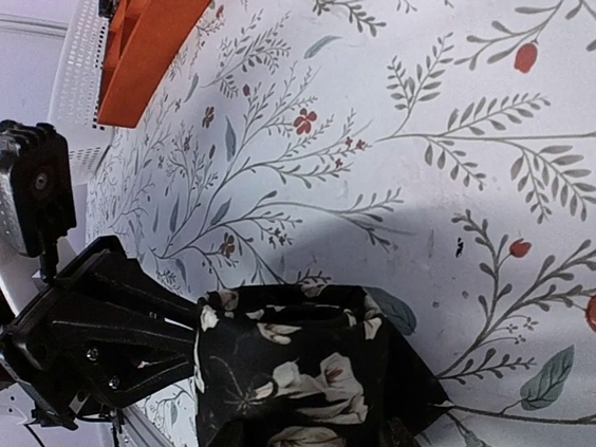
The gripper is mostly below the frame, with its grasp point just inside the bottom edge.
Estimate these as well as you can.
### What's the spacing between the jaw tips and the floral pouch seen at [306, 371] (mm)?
Roughly 27 mm.

